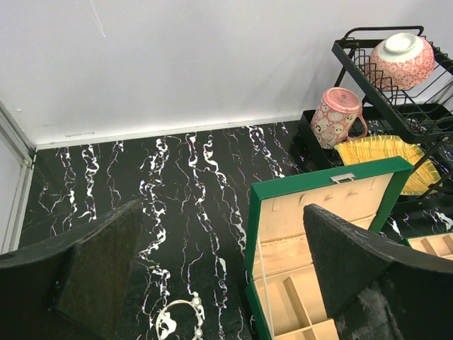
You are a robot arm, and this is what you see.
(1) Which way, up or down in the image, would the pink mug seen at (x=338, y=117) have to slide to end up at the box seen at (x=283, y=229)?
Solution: down
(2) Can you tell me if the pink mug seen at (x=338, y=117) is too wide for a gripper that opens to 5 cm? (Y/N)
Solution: Y.
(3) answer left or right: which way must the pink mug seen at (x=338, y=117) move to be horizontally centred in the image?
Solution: left
